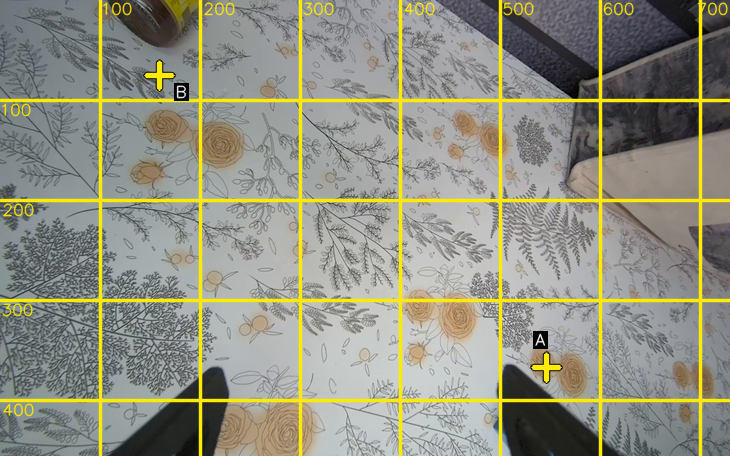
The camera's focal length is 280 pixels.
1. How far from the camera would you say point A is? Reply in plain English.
Its depth is about 29.4cm.
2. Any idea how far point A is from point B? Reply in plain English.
44.0cm or so.
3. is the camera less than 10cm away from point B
No
